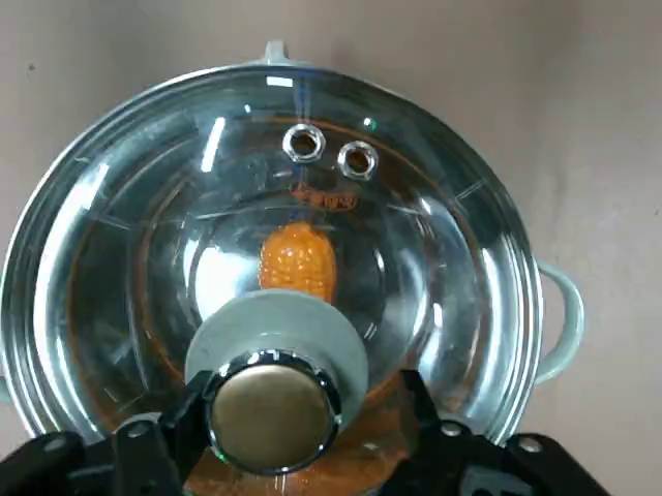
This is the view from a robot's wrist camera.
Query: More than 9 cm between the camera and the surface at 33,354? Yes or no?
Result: yes
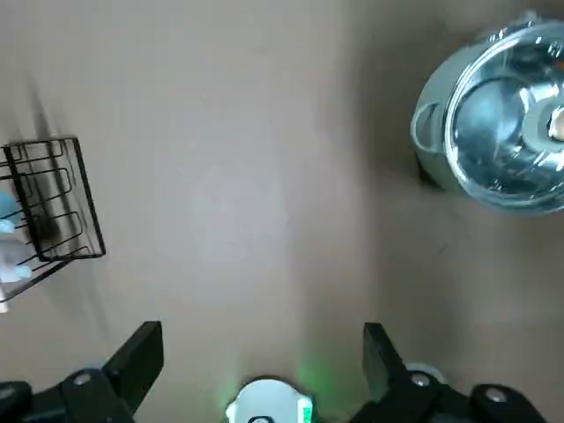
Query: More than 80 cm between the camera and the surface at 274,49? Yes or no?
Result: no
